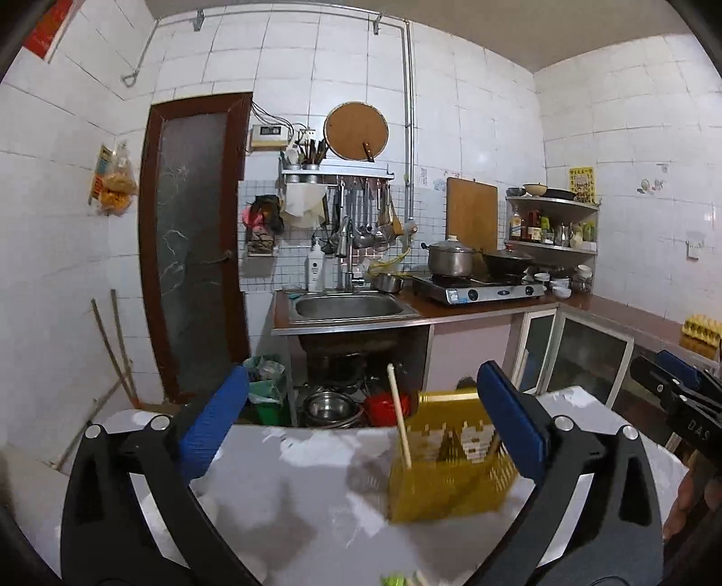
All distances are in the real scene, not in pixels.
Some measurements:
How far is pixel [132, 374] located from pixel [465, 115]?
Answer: 2.80 meters
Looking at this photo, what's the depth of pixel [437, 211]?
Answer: 1.62 meters
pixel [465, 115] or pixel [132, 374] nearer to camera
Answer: pixel [132, 374]
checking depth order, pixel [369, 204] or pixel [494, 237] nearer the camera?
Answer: pixel [369, 204]
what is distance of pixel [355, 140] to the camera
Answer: 1.39 meters
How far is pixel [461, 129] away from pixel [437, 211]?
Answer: 0.63 meters
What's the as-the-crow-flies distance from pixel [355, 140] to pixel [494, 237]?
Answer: 1.12 meters
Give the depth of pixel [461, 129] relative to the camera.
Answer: 1.56 meters
